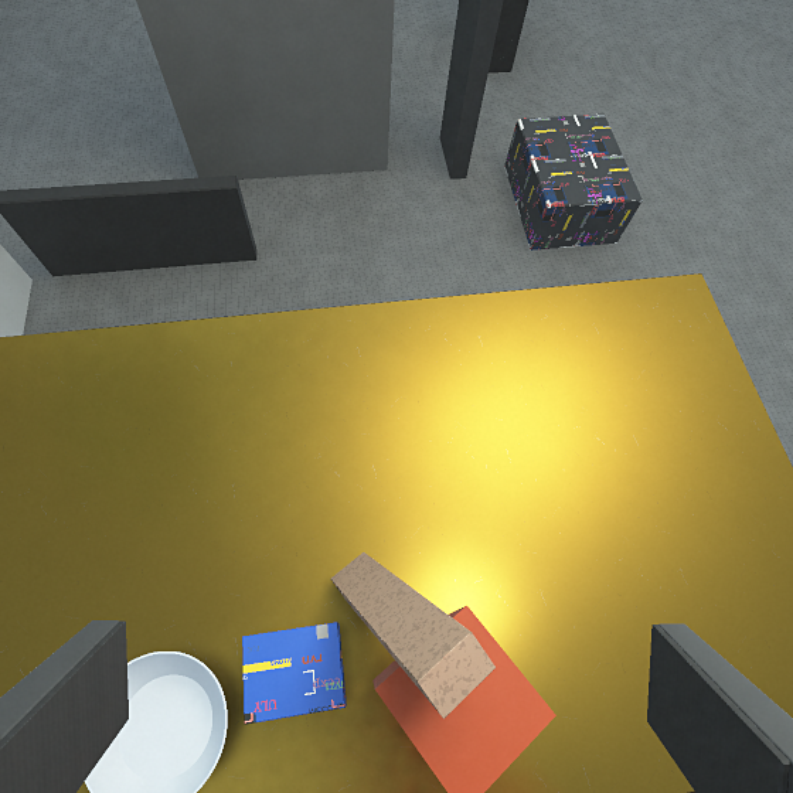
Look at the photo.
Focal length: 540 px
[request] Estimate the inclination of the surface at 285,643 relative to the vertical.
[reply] Around 90°.
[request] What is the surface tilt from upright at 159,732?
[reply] Around 90°.
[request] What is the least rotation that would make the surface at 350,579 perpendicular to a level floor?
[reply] Around 26°.
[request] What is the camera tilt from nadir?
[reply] Around 26°.
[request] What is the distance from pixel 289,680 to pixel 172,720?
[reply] Around 11.6 centimeters.
